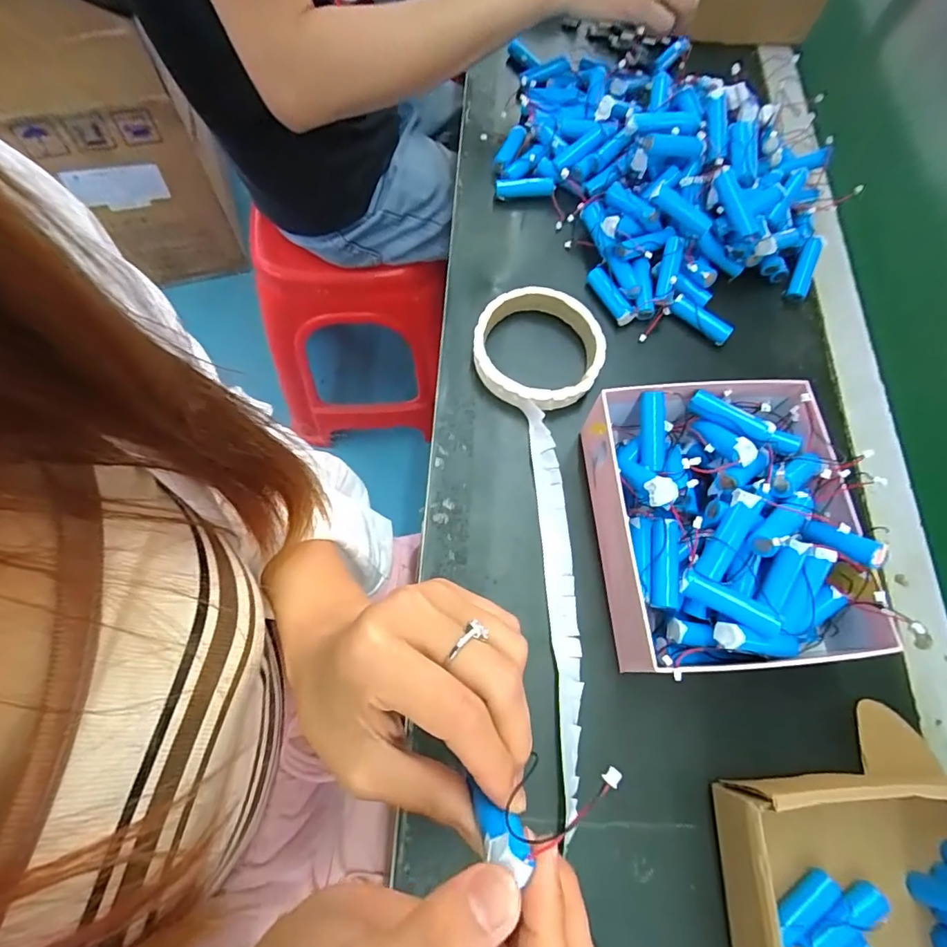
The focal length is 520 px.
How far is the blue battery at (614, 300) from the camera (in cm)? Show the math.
Opposite edges: (591, 270), (630, 322)
Physical size ≈ 5.1 cm
Size in pixels = √((630 - 591)² + (322 - 270)²) = 65 px
Distance from the camera = focal length × physical size / size in pixels = 520 × 5.1 / 65 = 40.8 cm
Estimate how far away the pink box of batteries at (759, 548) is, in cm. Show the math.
Opposite edges: (597, 546), (885, 546)
Physical size ≈ 17.3 cm
Size in pixels = 885 - 597 = 288 px
Distance from the camera = focal length × physical size / size in pixels = 520 × 17.3 / 288 = 31.2 cm
